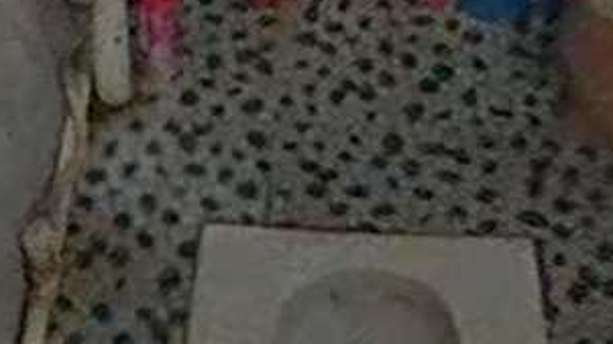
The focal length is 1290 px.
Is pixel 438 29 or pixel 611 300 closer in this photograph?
pixel 611 300

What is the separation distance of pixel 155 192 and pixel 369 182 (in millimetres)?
310

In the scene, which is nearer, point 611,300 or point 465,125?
point 611,300

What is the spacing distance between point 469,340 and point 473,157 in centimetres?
29.5

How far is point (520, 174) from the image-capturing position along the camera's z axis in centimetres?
185.0

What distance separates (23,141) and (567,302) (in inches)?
30.19

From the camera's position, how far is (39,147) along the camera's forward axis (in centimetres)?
178.2

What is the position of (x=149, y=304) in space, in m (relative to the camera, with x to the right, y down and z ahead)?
(-0.199, 0.168, 1.638)

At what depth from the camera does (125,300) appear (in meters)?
1.624

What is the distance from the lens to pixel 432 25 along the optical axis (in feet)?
6.701

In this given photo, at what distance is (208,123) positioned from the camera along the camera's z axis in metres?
1.878

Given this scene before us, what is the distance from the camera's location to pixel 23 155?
1.780 m

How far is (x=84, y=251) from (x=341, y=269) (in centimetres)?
34.4

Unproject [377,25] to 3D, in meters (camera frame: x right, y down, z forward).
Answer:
(0.112, -0.230, 2.026)

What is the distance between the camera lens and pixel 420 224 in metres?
1.815

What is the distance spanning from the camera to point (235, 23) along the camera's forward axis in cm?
200.2

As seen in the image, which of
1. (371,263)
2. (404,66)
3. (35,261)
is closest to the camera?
(35,261)

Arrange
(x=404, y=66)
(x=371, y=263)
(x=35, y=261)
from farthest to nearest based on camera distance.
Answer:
(x=404, y=66) → (x=371, y=263) → (x=35, y=261)

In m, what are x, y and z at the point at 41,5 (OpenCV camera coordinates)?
(-0.346, -0.219, 1.665)

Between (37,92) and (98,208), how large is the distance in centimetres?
18.6

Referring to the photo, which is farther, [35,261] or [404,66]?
[404,66]

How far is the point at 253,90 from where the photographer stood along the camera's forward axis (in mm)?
1932

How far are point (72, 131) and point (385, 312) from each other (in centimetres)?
50.0
